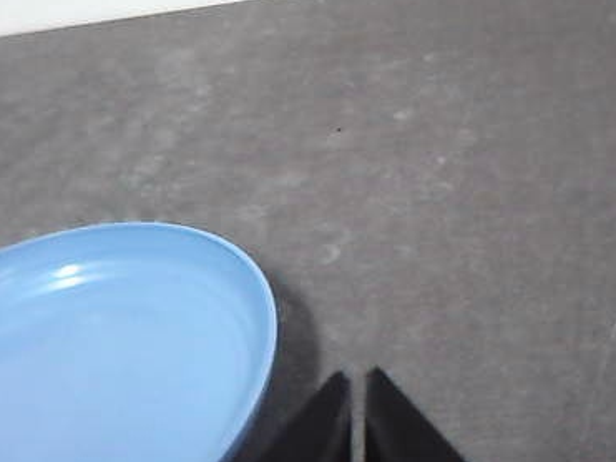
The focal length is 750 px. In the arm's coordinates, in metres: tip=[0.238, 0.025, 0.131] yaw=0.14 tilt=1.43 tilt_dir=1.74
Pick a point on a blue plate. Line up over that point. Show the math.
Blue plate: at (44, 401)
Where the gripper would land: below the image
Error right in the image: about -0.151 m
Error up in the image: about 0.133 m
Image right, in the arm's axes = (cos(yaw), sin(yaw)) = (cos(0.14), sin(0.14)) = (0.990, 0.140)
Image up, in the arm's axes = (-sin(yaw), cos(yaw)) = (-0.140, 0.990)
Move = error right * image right + error up * image up = -0.151 * (0.990, 0.140) + 0.133 * (-0.140, 0.990) = (-0.168, 0.111) m
Goal = tip + move = (0.238, 0.025) + (-0.168, 0.111) = (0.070, 0.136) m
Distance to move = sqrt((-0.168)^2 + 0.111^2) = 0.201 m
Already lined up (within 0.02 m)? 0.201 >= 0.02, so no
